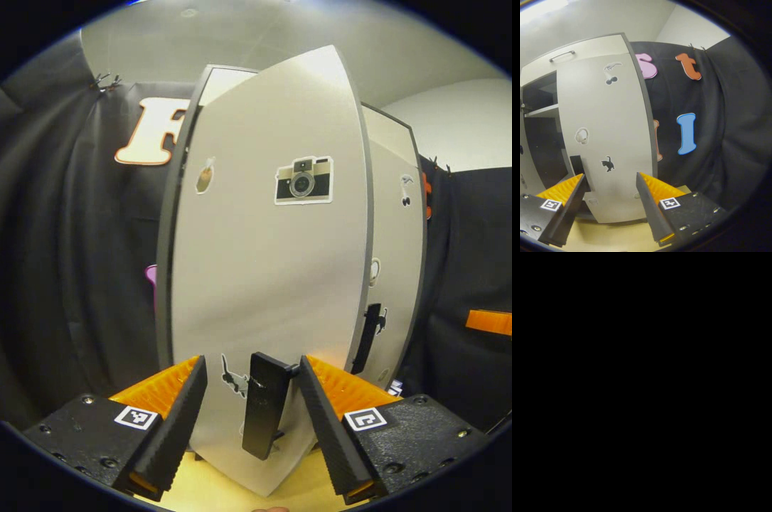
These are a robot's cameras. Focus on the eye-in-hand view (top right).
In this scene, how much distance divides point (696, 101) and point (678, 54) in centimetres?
42.2

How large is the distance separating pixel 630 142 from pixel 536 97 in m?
0.544

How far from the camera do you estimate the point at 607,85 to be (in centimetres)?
30.9

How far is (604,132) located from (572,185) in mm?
234

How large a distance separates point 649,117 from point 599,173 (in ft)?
0.858

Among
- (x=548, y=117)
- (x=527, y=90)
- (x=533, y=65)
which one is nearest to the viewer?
(x=533, y=65)

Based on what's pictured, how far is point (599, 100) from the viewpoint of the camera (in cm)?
30.6

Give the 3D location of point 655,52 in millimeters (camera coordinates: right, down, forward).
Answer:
(122, -590, 659)

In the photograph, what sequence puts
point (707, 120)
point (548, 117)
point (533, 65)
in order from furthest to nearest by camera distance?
point (707, 120) > point (548, 117) > point (533, 65)

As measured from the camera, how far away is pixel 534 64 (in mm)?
236

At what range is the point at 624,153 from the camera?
33.0 centimetres

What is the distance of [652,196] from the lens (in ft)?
0.295

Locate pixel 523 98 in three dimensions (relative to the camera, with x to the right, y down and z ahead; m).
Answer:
(-0.502, -0.146, 0.249)

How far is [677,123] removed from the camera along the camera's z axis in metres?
0.702

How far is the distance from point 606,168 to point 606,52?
18.02 inches

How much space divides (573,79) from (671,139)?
2.093 ft

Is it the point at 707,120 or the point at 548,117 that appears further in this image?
the point at 707,120

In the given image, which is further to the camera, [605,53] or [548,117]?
[548,117]

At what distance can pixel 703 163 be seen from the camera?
777 mm

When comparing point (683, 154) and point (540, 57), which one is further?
point (683, 154)

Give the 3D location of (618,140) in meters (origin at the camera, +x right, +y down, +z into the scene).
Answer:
(-0.079, 0.049, 0.324)

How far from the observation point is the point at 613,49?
0.314 meters

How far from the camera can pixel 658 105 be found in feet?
2.196
